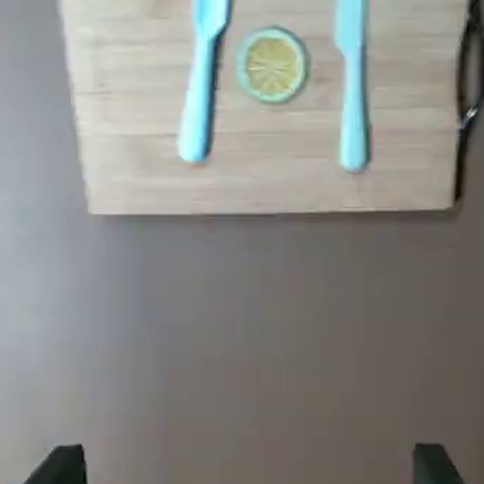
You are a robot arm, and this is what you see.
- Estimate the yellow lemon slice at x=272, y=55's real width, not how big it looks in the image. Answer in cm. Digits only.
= 5.8
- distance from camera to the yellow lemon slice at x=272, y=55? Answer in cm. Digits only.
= 46.6
